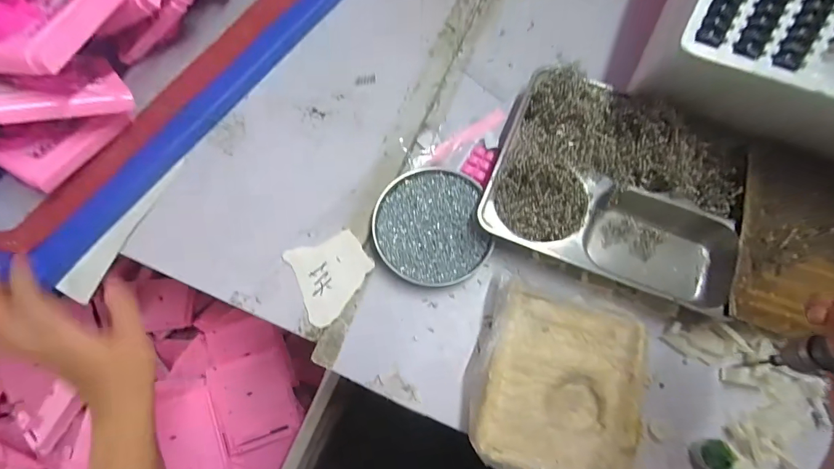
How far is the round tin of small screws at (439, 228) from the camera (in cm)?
45.2
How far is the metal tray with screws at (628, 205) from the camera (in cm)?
43.4
